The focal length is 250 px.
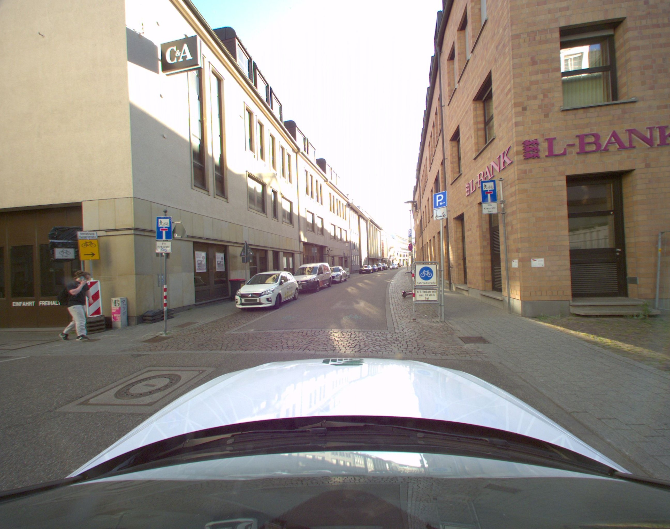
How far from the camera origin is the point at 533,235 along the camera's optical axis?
6492 mm

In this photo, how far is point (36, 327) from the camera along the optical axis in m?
8.81

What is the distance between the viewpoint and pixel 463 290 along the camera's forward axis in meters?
11.3

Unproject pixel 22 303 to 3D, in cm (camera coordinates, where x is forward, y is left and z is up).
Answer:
(896, 1133, -142)

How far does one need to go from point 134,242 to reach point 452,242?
43.0ft

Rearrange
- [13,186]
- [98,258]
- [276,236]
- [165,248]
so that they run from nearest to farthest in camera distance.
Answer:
1. [165,248]
2. [98,258]
3. [13,186]
4. [276,236]

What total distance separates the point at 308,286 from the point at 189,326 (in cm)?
775

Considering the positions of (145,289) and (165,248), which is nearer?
(165,248)

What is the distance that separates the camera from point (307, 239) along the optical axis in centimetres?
2442

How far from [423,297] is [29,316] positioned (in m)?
13.6

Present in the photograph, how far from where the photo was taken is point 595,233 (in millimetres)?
8008

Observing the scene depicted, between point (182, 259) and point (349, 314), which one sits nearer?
point (349, 314)

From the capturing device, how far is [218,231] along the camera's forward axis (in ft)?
38.8

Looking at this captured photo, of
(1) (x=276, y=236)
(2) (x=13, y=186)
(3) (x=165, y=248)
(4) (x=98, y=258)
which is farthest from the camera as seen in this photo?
(1) (x=276, y=236)

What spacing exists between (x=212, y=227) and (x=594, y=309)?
1336 cm

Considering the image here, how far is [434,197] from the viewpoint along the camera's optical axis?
706 cm

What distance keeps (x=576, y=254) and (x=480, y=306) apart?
282 cm

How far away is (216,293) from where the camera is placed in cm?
1179

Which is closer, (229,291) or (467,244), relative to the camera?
(467,244)

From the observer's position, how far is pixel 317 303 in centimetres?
1025

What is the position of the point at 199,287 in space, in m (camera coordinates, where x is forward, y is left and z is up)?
(10.71, 6.01, -1.04)

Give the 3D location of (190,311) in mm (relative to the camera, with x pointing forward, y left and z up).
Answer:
(9637, 5721, -1844)

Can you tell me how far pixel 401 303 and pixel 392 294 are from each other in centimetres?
279
